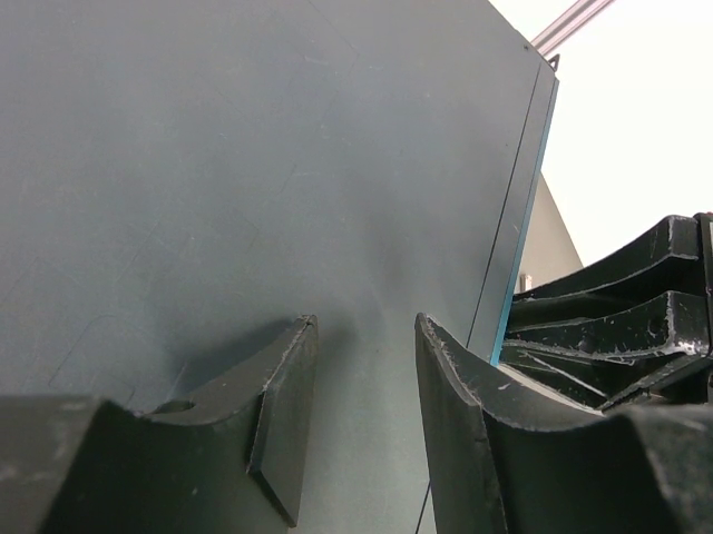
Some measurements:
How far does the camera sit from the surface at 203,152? The camera is 15.0 cm from the surface at 203,152.
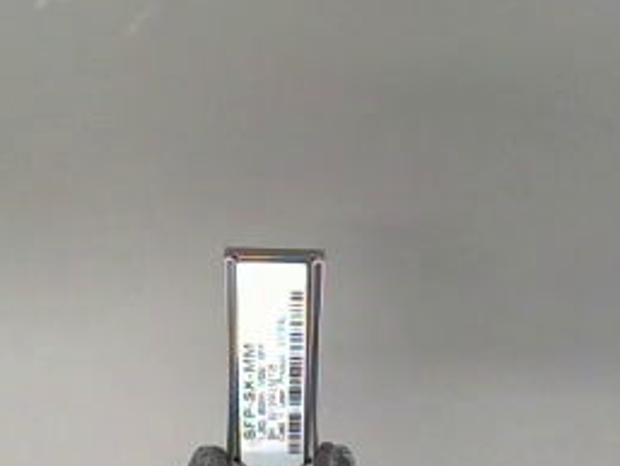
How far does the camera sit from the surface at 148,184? The camera is 21.2 cm from the surface at 148,184.
